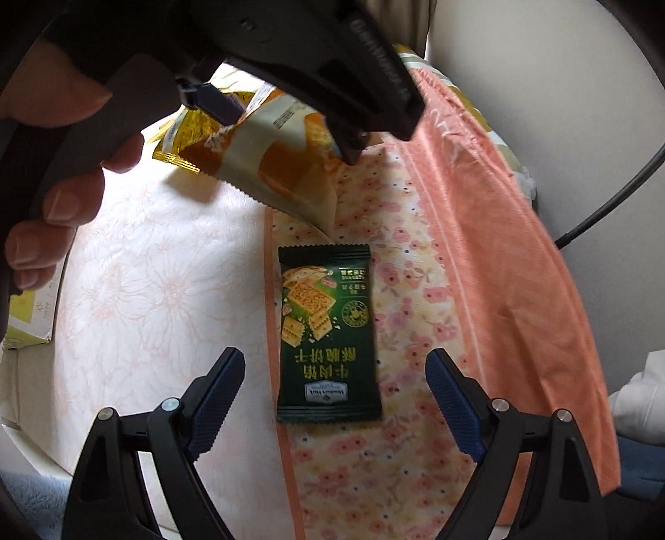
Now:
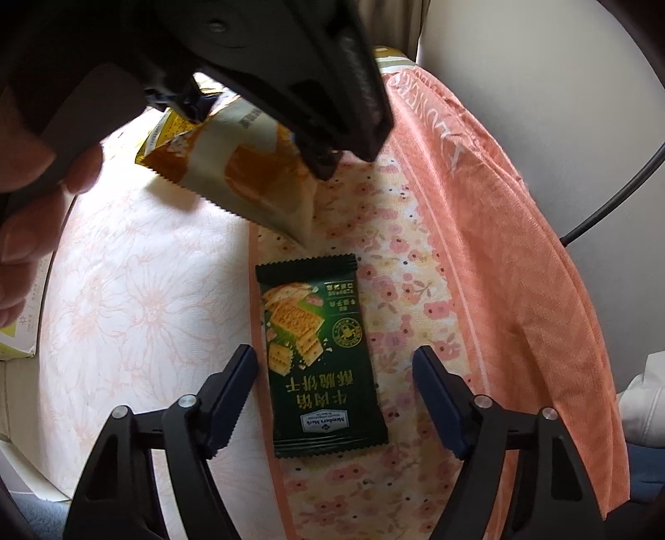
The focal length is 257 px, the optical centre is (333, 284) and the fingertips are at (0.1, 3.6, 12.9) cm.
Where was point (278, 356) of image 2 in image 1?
[291, 328]
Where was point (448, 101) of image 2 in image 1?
[449, 101]
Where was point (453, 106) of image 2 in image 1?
[454, 106]
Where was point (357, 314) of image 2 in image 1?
[365, 298]
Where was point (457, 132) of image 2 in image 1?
[456, 132]
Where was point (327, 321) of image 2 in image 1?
[338, 302]
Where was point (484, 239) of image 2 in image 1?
[478, 230]
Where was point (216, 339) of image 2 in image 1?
[233, 318]
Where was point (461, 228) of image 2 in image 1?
[460, 221]
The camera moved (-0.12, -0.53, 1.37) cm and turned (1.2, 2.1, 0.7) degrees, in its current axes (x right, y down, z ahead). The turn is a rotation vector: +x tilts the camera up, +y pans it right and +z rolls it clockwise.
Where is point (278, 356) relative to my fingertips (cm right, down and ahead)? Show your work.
Match in image 1: (291, 328)
Lens distortion: too large to triangulate
Estimated depth ≈ 11.1 cm
Right of the camera ≈ -2.5 cm
Down from the camera ≈ 3.2 cm
From the fingertips = (right, down, depth) - fingertips = (-2.5, 3.2, 11.1) - (0.1, 3.6, 12.9) = (-2.6, -0.4, -1.8) cm
Between the fingers? maybe
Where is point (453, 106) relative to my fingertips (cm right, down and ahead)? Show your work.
Match in image 1: (454, 106)
Lens distortion: too large to triangulate
Estimated depth ≈ 13.8 cm
Right of the camera ≈ 8.8 cm
Down from the camera ≈ -13.0 cm
From the fingertips = (right, down, depth) - fingertips = (8.8, -13.0, 13.8) - (0.1, 3.6, 12.9) = (8.7, -16.6, 0.9) cm
Between the fingers? no
